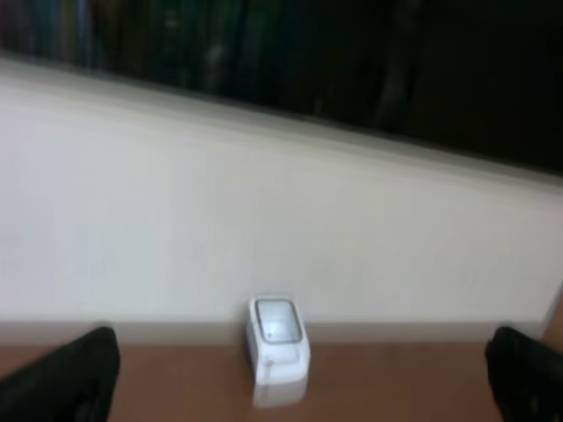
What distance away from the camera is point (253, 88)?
0.612 meters

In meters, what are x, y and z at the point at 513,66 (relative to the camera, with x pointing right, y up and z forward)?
(0.456, 0.286, 0.722)

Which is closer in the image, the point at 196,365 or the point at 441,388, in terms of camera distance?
the point at 196,365

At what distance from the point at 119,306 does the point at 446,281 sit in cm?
65.3

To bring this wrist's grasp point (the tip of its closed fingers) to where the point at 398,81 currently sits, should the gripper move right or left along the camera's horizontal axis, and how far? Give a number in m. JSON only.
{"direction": "right", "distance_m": 0.205}

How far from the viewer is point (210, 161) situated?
57.5cm

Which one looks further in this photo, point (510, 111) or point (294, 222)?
point (510, 111)

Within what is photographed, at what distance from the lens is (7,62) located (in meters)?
0.512

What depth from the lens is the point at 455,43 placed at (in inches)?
26.58

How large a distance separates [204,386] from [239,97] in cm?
44.8

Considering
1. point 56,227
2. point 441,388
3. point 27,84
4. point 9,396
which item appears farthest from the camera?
point 441,388

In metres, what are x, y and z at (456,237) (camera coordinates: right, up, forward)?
(0.367, -0.055, 0.778)

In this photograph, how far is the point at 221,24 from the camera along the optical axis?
1.864 feet

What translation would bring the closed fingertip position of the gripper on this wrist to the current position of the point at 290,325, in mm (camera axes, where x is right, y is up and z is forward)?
(11, -155, 534)

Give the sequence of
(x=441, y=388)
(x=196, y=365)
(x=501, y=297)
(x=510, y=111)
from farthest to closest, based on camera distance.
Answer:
(x=501, y=297) > (x=510, y=111) > (x=441, y=388) > (x=196, y=365)

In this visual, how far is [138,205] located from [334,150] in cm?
31.6

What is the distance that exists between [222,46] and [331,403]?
1.897 feet

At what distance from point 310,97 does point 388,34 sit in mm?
173

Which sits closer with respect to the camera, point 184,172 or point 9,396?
point 9,396

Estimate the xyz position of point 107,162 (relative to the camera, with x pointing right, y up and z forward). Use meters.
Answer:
(-0.241, 0.068, 0.539)

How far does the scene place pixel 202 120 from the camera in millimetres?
554

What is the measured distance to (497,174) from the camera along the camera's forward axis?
0.753 meters

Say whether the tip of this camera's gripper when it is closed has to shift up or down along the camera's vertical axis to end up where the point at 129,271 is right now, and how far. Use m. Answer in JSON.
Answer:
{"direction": "down", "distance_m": 0.060}

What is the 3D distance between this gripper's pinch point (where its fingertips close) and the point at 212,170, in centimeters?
50.7

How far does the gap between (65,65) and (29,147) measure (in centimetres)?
12.4

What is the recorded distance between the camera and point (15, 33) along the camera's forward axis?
51.0cm

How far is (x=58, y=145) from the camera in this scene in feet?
1.699
